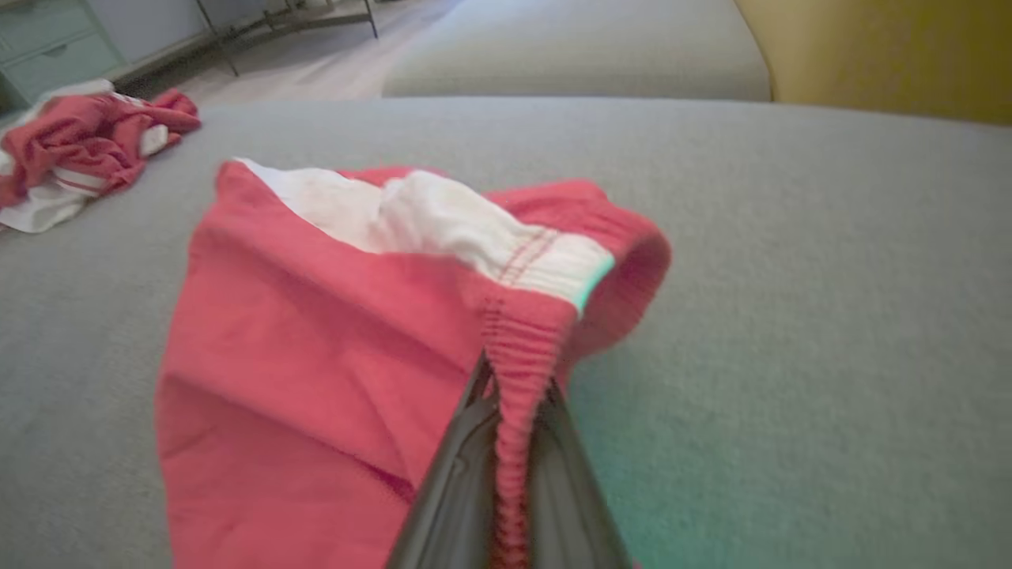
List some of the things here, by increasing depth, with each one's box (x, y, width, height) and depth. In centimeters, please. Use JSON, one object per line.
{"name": "grey ottoman", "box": [0, 98, 1012, 471], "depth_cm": 14.9}
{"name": "grey ottoman", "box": [383, 0, 388, 101], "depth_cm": 49.1}
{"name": "metal leg table", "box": [194, 0, 184, 77], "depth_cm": 210.1}

